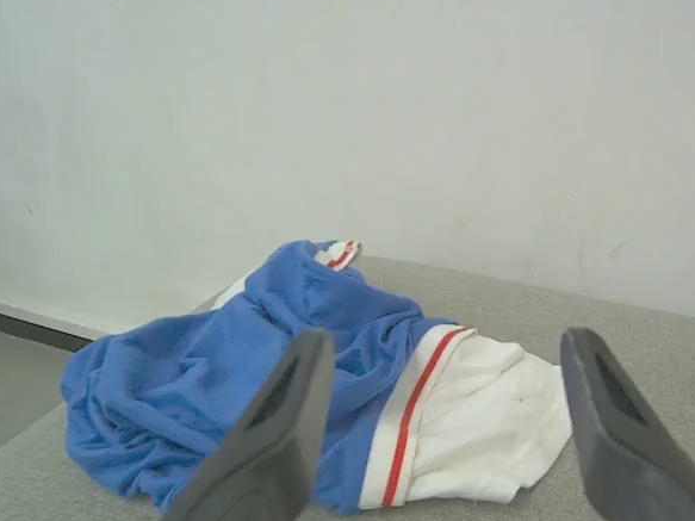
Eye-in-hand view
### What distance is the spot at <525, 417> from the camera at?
303 mm

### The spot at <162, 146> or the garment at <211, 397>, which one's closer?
the garment at <211, 397>

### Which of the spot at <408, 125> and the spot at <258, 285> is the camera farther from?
the spot at <408, 125>

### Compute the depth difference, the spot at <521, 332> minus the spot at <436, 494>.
145 mm

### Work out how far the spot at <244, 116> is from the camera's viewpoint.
754 mm

